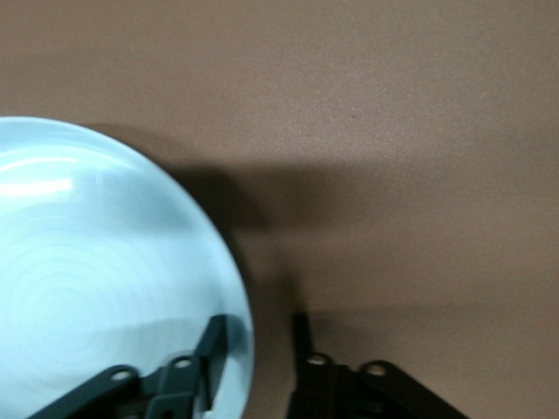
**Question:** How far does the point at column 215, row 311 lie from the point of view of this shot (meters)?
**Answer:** about 0.149 meters

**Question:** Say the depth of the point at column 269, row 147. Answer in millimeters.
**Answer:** about 146 millimeters

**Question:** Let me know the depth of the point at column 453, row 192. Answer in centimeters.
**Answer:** about 14.4 centimeters

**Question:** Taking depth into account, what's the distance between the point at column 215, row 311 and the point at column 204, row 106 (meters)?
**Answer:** about 0.090 meters

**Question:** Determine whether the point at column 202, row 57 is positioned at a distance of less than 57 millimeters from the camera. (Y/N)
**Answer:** N

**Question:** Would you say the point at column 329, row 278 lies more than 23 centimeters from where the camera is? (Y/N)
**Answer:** N

